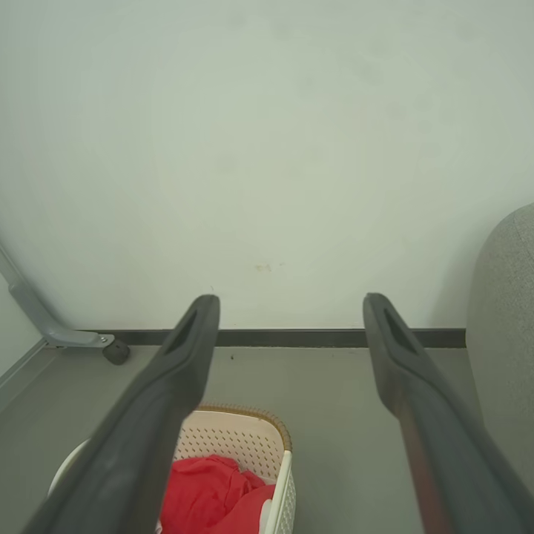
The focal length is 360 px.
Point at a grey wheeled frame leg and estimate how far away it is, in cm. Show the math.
Pixel: (58, 334)
Edges: (14, 298), (121, 363)
Apparent size = √((121 - 14)² + (363 - 298)²) = 125 px
Actual size ≈ 29.2 cm
Distance from the camera = focal length × actual size / apparent size = 360 × 29.2 / 125 = 84.1 cm
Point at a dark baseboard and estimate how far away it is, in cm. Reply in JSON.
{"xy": [438, 338], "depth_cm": 68.6}
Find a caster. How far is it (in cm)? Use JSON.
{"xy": [115, 351], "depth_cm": 84.6}
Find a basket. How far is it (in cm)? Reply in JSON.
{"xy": [236, 432], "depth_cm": 52.6}
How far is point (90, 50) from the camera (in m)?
0.515
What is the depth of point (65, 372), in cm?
88.4
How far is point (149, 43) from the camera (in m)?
0.493
